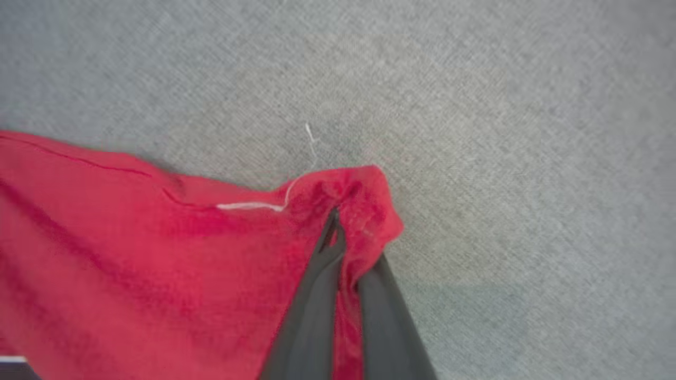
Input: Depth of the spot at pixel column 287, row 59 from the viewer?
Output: In camera coordinates, the spot at pixel column 287, row 59 has a depth of 0.113 m.
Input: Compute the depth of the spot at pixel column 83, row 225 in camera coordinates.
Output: The distance between the lens and the spot at pixel column 83, row 225 is 0.115 m.
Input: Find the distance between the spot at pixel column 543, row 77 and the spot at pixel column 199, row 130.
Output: Taking depth into account, the spot at pixel column 543, row 77 and the spot at pixel column 199, row 130 are 0.156 m apart.
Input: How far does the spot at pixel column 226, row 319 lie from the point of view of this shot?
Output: Seen from the camera, the spot at pixel column 226, row 319 lies at a depth of 0.113 m.
